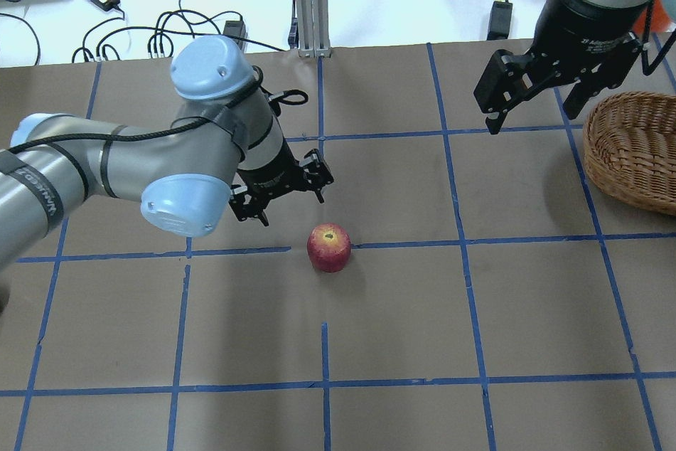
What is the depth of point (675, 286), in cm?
82.1
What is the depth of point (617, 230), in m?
0.866
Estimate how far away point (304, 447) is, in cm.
74.7
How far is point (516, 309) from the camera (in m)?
0.821
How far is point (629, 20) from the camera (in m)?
0.400
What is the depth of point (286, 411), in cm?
77.1
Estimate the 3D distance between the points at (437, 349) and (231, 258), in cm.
38.4
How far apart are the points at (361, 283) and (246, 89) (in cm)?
43.9
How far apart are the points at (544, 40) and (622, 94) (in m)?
0.599
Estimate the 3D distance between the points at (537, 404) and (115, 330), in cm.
68.7
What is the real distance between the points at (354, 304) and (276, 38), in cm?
73.6
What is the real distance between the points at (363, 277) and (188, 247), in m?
0.321
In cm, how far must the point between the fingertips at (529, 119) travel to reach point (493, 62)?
11.6
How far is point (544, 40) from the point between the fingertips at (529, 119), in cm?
13.0
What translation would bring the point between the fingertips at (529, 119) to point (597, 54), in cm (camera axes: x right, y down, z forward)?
0.0, -2.0, -13.2
